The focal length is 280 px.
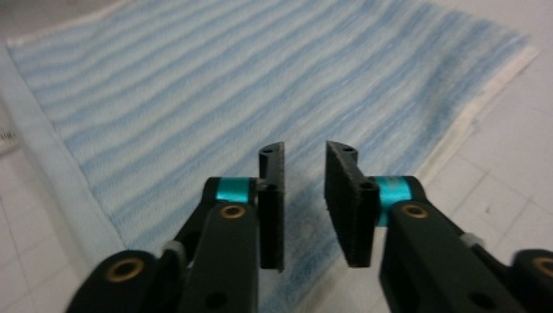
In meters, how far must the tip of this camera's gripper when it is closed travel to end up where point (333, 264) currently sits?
0.04

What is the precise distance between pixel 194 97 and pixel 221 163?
5.4cm

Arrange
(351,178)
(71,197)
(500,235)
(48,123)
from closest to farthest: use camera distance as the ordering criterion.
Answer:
(351,178) → (500,235) → (71,197) → (48,123)

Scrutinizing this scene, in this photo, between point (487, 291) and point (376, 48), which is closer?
point (487, 291)

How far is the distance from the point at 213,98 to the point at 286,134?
0.05 m

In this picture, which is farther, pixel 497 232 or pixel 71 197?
pixel 71 197

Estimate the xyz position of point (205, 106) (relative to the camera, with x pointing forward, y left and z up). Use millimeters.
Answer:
(173, 43, 30)

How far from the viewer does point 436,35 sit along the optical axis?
19.9 centimetres

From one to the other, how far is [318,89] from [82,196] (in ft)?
0.47

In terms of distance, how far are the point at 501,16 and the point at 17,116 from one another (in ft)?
1.11

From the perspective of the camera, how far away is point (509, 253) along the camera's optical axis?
0.12 metres

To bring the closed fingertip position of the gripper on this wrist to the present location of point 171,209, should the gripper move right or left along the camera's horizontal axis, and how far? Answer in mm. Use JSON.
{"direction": "left", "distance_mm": 59}

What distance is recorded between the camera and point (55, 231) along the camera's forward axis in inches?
5.22

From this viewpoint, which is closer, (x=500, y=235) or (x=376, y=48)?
(x=500, y=235)

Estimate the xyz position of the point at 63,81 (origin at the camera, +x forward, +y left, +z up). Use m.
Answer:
(0.191, 0.145, 0.051)

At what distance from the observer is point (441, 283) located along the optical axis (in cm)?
4.7

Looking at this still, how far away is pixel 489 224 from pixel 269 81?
0.14 metres

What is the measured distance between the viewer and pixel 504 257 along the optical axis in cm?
11.6

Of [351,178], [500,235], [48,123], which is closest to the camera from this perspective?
[351,178]

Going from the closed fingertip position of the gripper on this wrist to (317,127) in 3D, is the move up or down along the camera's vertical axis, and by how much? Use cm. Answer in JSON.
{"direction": "up", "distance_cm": 2.3}

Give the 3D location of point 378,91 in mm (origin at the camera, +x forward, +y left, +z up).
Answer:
(171, -62, 39)

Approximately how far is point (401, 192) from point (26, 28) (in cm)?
30.5

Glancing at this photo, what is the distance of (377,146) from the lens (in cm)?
15.0

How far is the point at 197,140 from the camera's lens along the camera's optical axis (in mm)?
158

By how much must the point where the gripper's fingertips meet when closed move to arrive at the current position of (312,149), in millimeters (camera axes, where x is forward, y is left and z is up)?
(39, -10, 10)

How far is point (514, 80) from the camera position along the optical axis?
6.76 inches

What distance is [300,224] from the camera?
0.13 metres
